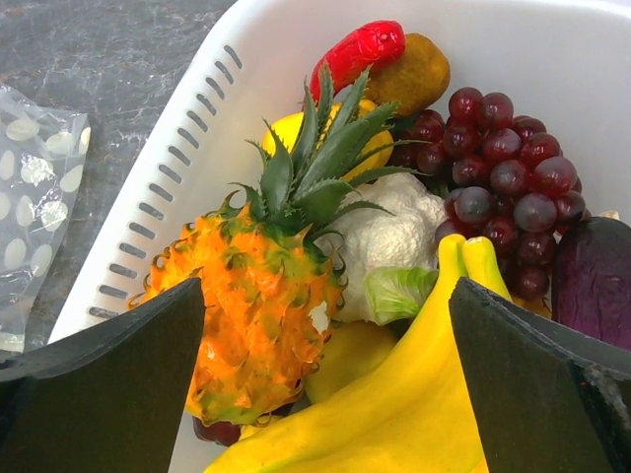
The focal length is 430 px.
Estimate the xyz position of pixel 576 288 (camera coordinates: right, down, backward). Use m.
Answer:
(0.121, 0.024, -0.192)

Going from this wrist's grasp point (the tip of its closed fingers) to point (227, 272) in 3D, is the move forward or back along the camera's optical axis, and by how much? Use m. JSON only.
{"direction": "forward", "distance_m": 0.041}

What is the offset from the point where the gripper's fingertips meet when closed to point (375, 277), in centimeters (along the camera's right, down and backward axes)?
(2.5, 0.3, -5.9)

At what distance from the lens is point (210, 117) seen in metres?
0.253

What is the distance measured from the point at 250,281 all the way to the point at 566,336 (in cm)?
12.9

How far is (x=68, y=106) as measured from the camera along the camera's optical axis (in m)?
0.463

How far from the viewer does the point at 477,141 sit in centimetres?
24.6

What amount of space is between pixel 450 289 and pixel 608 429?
0.433 feet

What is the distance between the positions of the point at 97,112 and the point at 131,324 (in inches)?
16.71

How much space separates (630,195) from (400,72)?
0.152 metres

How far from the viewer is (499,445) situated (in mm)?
105

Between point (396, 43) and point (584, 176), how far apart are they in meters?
0.157

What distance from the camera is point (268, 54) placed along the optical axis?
27.7cm

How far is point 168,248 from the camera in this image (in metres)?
0.234

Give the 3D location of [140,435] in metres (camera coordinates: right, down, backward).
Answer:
(-0.041, 0.046, -0.100)

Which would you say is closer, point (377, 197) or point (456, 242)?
point (456, 242)

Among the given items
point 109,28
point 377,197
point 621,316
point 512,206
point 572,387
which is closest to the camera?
point 572,387

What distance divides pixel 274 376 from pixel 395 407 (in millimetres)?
56

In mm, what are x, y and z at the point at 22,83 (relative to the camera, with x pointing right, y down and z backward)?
(-329, -172, -487)

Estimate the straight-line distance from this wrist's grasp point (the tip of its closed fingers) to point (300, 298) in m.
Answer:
0.052

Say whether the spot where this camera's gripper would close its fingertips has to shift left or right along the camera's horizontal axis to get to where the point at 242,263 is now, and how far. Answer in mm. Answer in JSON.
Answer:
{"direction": "left", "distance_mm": 37}

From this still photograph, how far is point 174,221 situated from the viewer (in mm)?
246

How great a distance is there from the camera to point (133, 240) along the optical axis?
0.744 ft

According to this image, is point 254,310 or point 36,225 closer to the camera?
point 254,310

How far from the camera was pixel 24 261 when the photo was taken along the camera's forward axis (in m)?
0.412

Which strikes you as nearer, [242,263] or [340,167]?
[242,263]

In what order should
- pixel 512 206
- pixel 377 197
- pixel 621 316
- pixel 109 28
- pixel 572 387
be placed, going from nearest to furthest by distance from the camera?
pixel 572 387
pixel 621 316
pixel 512 206
pixel 377 197
pixel 109 28
